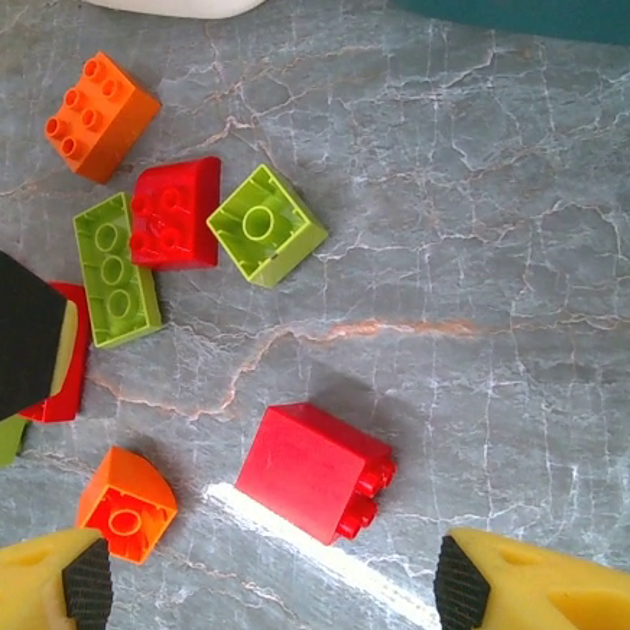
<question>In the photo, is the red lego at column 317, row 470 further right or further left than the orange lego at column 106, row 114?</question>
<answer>right</answer>
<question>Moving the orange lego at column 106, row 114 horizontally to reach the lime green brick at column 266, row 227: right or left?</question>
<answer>right</answer>
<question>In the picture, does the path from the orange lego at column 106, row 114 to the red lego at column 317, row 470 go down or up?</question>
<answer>down</answer>
